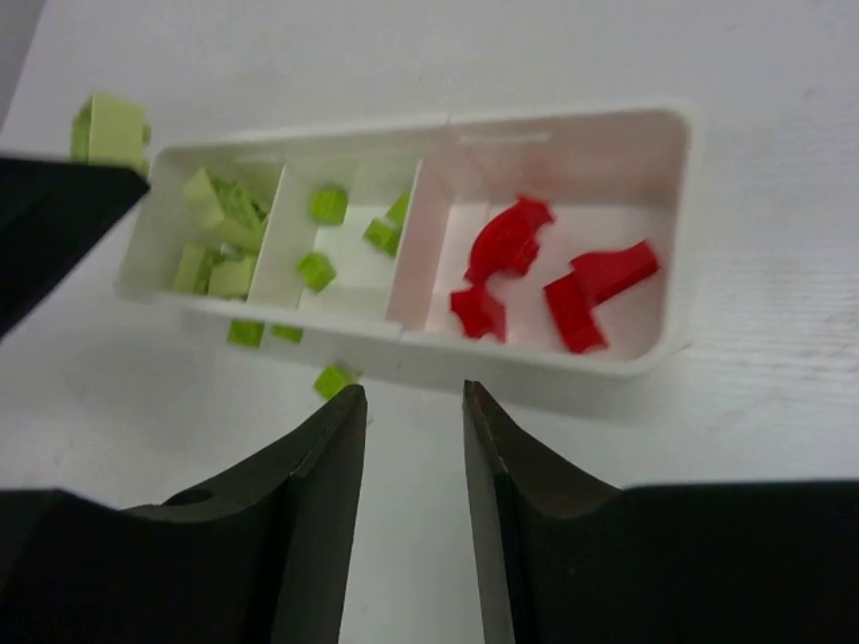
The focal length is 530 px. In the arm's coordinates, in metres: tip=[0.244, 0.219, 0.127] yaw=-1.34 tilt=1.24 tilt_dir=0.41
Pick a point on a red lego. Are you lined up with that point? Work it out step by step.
Red lego: pixel (481, 314)
Spot straight below the gripper: (530, 433)
Offset right in the image ≈ -0.010 m
Offset up in the image ≈ 0.050 m
Image right, in the arm's axes = (cos(yaw), sin(yaw)) = (cos(-1.34), sin(-1.34)) = (0.229, -0.973)
Image up, in the arm's axes = (-sin(yaw), cos(yaw)) = (0.973, 0.229)
Move = offset right * image right + offset up * image up = -0.010 * (0.229, -0.973) + 0.050 * (0.973, 0.229) = (0.046, 0.021) m
New position = tip + move = (0.244, 0.219) + (0.046, 0.021) = (0.290, 0.240) m
Length of the move = sqrt(0.046^2 + 0.021^2) = 0.051 m
Lined up (within 0.02 m)? 0.051 >= 0.02, so no
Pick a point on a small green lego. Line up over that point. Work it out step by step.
Small green lego: pixel (317, 269)
Spot straight below the gripper: (530, 433)
Offset right in the image ≈ -0.110 m
Offset up in the image ≈ 0.096 m
Image right, in the arm's axes = (cos(yaw), sin(yaw)) = (cos(-1.34), sin(-1.34)) = (0.229, -0.973)
Image up, in the arm's axes = (-sin(yaw), cos(yaw)) = (0.973, 0.229)
Move = offset right * image right + offset up * image up = -0.110 * (0.229, -0.973) + 0.096 * (0.973, 0.229) = (0.068, 0.129) m
New position = tip + move = (0.244, 0.219) + (0.068, 0.129) = (0.312, 0.348) m
Length of the move = sqrt(0.068^2 + 0.129^2) = 0.146 m
Lined up already (within 0.02 m)? 0.146 >= 0.02, so no
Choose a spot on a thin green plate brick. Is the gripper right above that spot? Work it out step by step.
Thin green plate brick: pixel (246, 332)
Spot straight below the gripper: (530, 433)
Offset right in the image ≈ -0.169 m
Offset up in the image ≈ 0.069 m
Image right, in the arm's axes = (cos(yaw), sin(yaw)) = (cos(-1.34), sin(-1.34)) = (0.229, -0.973)
Image up, in the arm's axes = (-sin(yaw), cos(yaw)) = (0.973, 0.229)
Move = offset right * image right + offset up * image up = -0.169 * (0.229, -0.973) + 0.069 * (0.973, 0.229) = (0.028, 0.180) m
New position = tip + move = (0.244, 0.219) + (0.028, 0.180) = (0.272, 0.399) m
Length of the move = sqrt(0.028^2 + 0.180^2) = 0.182 m
Lined up (within 0.02 m)? 0.182 >= 0.02, so no
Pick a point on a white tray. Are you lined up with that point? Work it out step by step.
White tray: pixel (612, 168)
Spot straight below the gripper: (530, 433)
Offset right in the image ≈ 0.052 m
Offset up in the image ≈ 0.105 m
Image right, in the arm's axes = (cos(yaw), sin(yaw)) = (cos(-1.34), sin(-1.34)) = (0.229, -0.973)
Image up, in the arm's axes = (-sin(yaw), cos(yaw)) = (0.973, 0.229)
Move = offset right * image right + offset up * image up = 0.052 * (0.229, -0.973) + 0.105 * (0.973, 0.229) = (0.114, -0.027) m
New position = tip + move = (0.244, 0.219) + (0.114, -0.027) = (0.358, 0.192) m
Length of the move = sqrt(0.114^2 + (-0.027)^2) = 0.117 m
Lined up (within 0.02 m)? 0.117 >= 0.02, so no
